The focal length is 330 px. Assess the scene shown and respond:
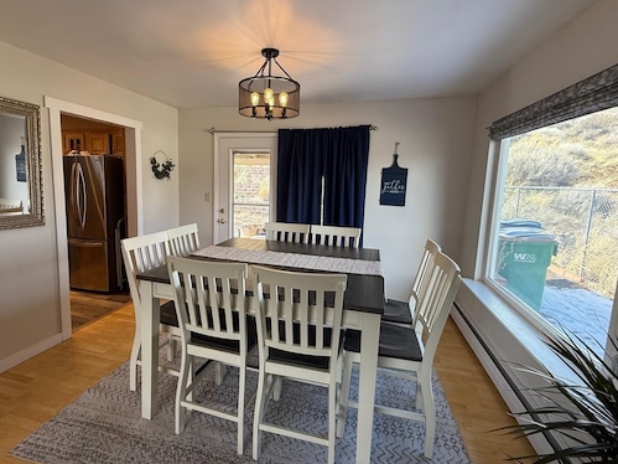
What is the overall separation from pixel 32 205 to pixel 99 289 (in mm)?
1786

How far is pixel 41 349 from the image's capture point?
2.50 metres

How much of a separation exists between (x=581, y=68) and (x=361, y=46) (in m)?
1.21

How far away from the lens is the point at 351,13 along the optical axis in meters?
1.78

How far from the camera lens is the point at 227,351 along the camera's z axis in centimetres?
176

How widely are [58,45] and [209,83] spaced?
1.23m

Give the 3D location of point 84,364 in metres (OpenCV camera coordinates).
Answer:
(-1.72, 1.01, 2.41)

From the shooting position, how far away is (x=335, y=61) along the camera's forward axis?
2500mm

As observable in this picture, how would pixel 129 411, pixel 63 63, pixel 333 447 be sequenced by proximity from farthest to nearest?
1. pixel 63 63
2. pixel 129 411
3. pixel 333 447

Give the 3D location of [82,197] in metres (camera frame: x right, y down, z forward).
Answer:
(-2.67, -0.40, 3.62)

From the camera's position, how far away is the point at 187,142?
165 inches

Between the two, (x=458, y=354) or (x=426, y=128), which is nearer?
(x=458, y=354)

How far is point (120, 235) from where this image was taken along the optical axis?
387 cm

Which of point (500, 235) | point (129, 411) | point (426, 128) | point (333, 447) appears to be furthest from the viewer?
point (426, 128)

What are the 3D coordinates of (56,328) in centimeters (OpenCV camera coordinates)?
(-216, 81, 264)

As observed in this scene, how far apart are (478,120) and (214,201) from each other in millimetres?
3131

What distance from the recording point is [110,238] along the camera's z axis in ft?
12.2

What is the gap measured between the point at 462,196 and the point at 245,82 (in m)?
2.71

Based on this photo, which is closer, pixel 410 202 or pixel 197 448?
pixel 197 448

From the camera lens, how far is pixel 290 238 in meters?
3.16

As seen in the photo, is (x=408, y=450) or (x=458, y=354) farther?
(x=458, y=354)

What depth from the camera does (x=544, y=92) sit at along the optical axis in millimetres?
2256

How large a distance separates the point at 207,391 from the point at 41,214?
6.15ft
